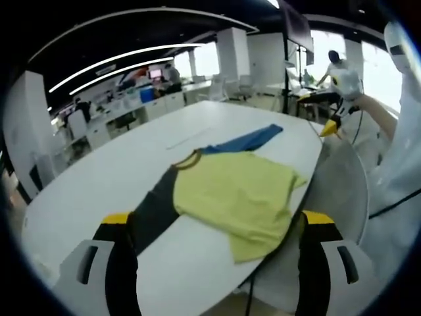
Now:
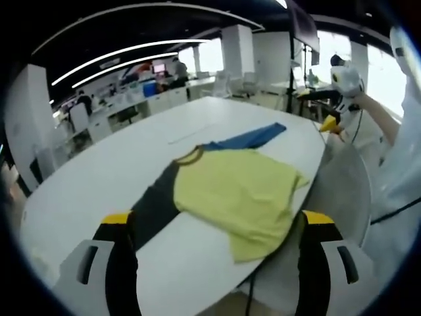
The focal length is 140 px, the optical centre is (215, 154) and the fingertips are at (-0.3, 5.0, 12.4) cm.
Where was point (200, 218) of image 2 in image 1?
[199, 220]
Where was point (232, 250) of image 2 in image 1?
[232, 251]
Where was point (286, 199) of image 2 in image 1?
[283, 199]
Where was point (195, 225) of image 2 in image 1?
[194, 227]
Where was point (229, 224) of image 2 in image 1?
[229, 226]
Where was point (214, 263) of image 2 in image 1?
[214, 263]
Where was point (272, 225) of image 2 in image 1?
[270, 225]
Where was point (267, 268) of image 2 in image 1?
[267, 267]
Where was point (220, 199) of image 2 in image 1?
[218, 201]
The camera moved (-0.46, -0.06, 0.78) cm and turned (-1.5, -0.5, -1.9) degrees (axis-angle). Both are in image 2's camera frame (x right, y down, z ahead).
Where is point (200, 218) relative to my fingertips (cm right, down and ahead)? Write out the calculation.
Same point in image 1: (199, 220)
Lens distortion: small
Without the rotation = (199, 220) rotated by (1.5, 0.5, 1.9) degrees = (198, 215)
Parallax in y = 215 − 218 = -3 px, too small to triangulate
Estimated depth ≈ 31.1 cm
Right of the camera ≈ -3.8 cm
Down from the camera ≈ 15.4 cm
Offset = (right, down, depth) − fingertips = (-3.8, 15.4, 31.1) − (-0.3, 5.0, 12.4) = (-3.5, 10.4, 18.7) cm
Between the fingers? no
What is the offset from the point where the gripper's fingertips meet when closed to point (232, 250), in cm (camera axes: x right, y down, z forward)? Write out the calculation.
Same point in image 1: (232, 251)
Lens distortion: too large to triangulate
Estimated depth ≈ 23.7 cm
Right of the camera ≈ 3.4 cm
Down from the camera ≈ 19.7 cm
Offset = (right, down, depth) − fingertips = (3.4, 19.7, 23.7) − (-0.3, 5.0, 12.4) = (3.7, 14.7, 11.3) cm
Between the fingers? no
